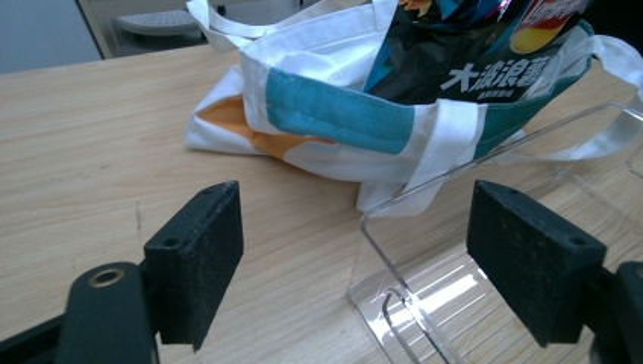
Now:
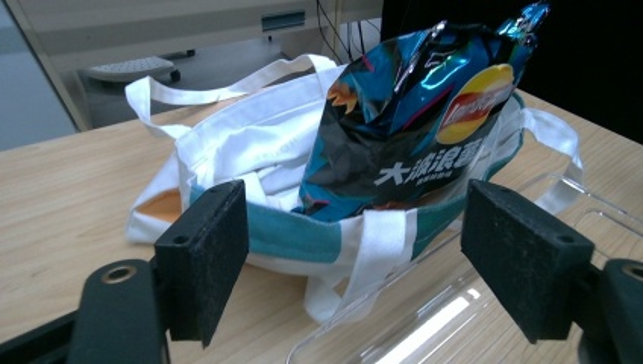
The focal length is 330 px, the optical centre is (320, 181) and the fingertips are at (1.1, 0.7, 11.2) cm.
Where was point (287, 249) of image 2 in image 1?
[357, 134]
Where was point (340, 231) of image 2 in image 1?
[413, 115]
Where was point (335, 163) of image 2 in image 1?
[402, 68]
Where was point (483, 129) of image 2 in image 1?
[552, 45]
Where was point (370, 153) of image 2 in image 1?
[444, 50]
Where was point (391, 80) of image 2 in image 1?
out of view
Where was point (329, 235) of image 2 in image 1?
[402, 119]
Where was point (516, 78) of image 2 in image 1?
out of view
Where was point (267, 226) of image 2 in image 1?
[342, 109]
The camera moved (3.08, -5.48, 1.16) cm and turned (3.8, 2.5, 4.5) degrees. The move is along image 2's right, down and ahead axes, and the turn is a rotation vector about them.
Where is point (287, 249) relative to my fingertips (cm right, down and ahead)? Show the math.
Match in image 1: (357, 134)
Lens distortion: small
Corrected for the turn = (357, 134) rotated by (-3.8, -2.5, -4.5) degrees = (339, 154)
Shift in y = 154 - 249 = -95 px
Pixels from centre = 154 - 181 = -27 px
Depth = (focal length · move down - pixels from centre · move ahead) / shift = (330 · (-5.48) - (-27) · 1.16) / (-95) = (-1808.4 - (-31.32)) / (-95) = -1777.08 / (-95) = 18.7 cm
Right of the camera = (x - centre x) · depth / focal length = (287 - 320) · 18.7 / 330 = -1.9 cm
Down from the camera = (y - centre y) · depth / focal length = (249 - 181) · 18.7 / 330 = 3.9 cm
Offset = (right, down, depth) - fingertips = (-1.9, 3.9, 18.7) - (1.1, 0.7, 11.2) = (-3.0, 3.2, 7.5) cm
Between the fingers? no
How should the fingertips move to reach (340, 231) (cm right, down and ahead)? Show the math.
Match in image 1: (413, 115)
Lens distortion: small
Corrected for the turn = (413, 115) rotated by (-3.8, -2.5, -4.5) degrees = (392, 132)
Shift in y = 132 - 231 = -99 px
Pixels from centre = 132 - 181 = -49 px
Depth = (focal length · move down - pixels from centre · move ahead) / shift = (330 · (-5.48) - (-49) · 1.16) / (-99) = (-1808.4 - (-56.84)) / (-99) = -1751.56 / (-99) = 17.7 cm
Right of the camera = (x - centre x) · depth / focal length = (340 - 320) · 17.7 / 330 = 1.1 cm
Down from the camera = (y - centre y) · depth / focal length = (231 - 181) · 17.7 / 330 = 2.7 cm
Offset = (right, down, depth) - fingertips = (1.1, 2.7, 17.7) - (1.1, 0.7, 11.2) = (0.0, 2.0, 6.5) cm
Between the fingers? no
